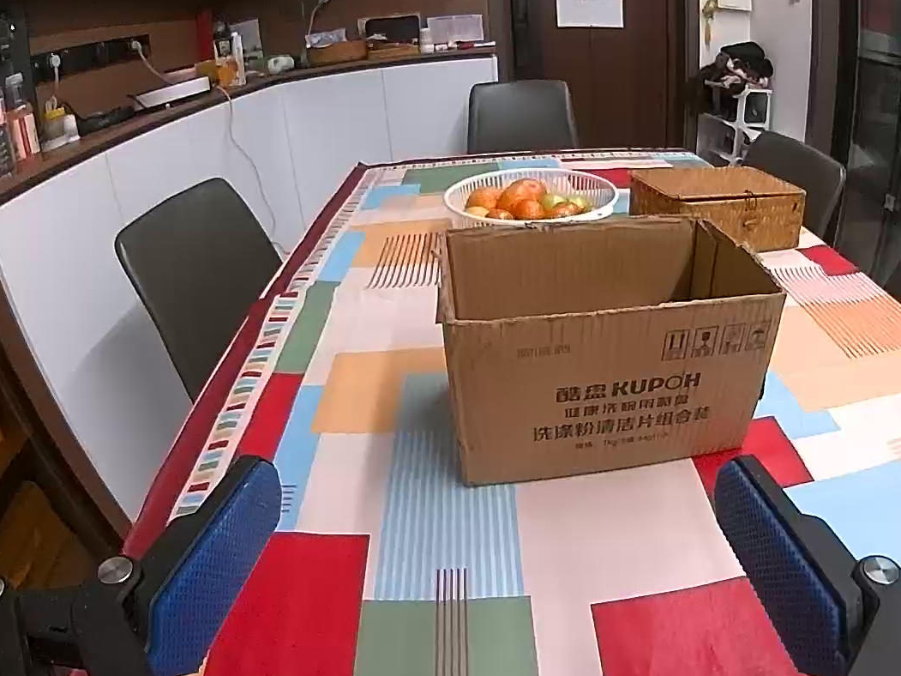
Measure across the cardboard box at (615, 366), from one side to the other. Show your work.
Real span ≈ 20.6 cm
Edges: (605, 220), (622, 467)
Span in pixels = √((622 − 605)² + (467 − 220)²) = 248 px
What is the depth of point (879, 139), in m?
1.493
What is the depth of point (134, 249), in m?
0.733
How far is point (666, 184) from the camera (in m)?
0.725
